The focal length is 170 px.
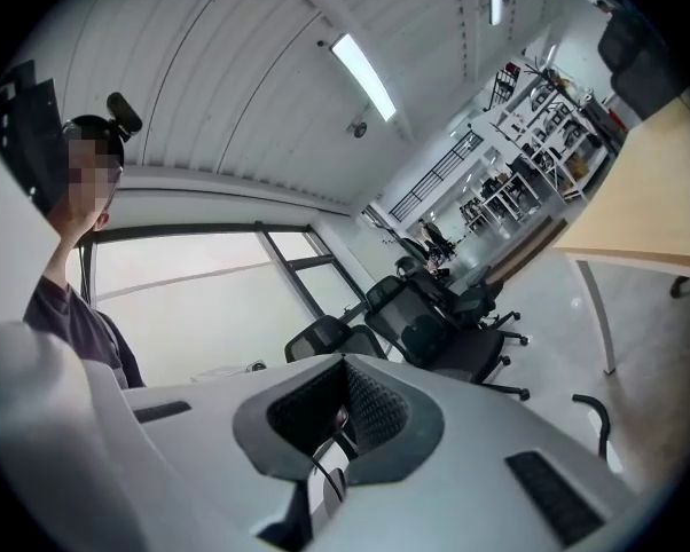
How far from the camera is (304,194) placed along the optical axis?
243.1cm

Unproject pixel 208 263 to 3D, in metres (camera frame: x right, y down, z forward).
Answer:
(-1.224, -0.103, 1.312)

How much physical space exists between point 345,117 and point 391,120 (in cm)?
90.7

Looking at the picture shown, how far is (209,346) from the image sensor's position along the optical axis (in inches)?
38.20

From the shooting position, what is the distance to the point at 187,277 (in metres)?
1.10

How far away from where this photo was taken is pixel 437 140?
4740 mm

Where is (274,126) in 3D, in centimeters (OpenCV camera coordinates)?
(-71.2, -150.1, 133.7)

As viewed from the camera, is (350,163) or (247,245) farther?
(350,163)

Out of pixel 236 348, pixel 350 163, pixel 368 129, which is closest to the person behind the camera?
pixel 236 348

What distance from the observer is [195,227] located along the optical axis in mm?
1364

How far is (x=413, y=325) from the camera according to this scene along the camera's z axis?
4.076ft

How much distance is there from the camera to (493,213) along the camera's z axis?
11.708 ft

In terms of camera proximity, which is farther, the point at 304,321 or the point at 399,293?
the point at 304,321

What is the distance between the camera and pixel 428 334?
1.20 metres

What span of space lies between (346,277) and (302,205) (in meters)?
1.25

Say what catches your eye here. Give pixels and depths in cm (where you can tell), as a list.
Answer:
- tabletop (658, 213)
- office chairs (441, 318): 122.6 cm
- tube (604, 423)

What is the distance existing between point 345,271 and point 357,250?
36.9cm

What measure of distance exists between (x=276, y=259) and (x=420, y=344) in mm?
1595
